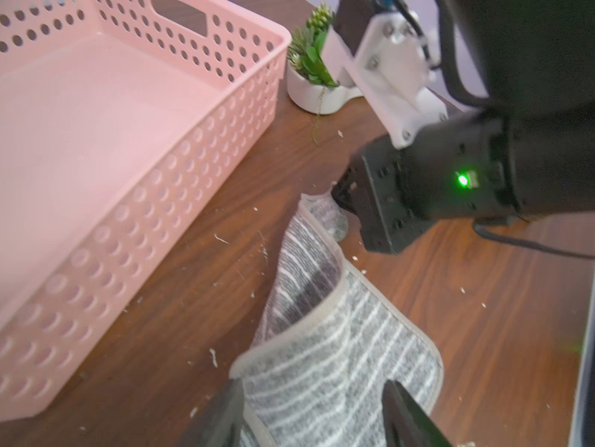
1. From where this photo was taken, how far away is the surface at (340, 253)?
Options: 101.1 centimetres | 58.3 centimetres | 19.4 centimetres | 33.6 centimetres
19.4 centimetres
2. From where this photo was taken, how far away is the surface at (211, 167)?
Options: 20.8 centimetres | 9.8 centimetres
20.8 centimetres
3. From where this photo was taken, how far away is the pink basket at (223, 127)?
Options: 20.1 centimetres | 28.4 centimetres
20.1 centimetres
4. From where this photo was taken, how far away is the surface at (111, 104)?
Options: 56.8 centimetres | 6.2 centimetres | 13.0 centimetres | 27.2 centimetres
27.2 centimetres
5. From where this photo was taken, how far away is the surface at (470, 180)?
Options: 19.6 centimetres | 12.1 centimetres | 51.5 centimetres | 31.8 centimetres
12.1 centimetres
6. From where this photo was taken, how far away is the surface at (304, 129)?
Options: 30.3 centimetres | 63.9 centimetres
30.3 centimetres
